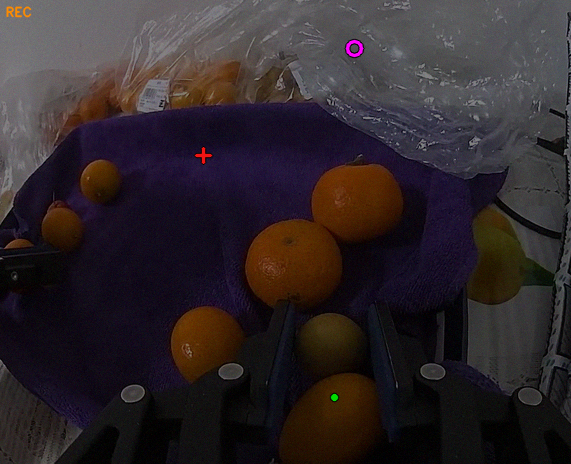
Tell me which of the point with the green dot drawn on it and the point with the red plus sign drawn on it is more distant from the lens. the point with the red plus sign drawn on it
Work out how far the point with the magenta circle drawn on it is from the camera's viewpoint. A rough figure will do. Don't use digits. one hundred ninety-four millimetres
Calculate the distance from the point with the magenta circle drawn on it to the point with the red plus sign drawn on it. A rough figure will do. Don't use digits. one hundred thirty-four millimetres
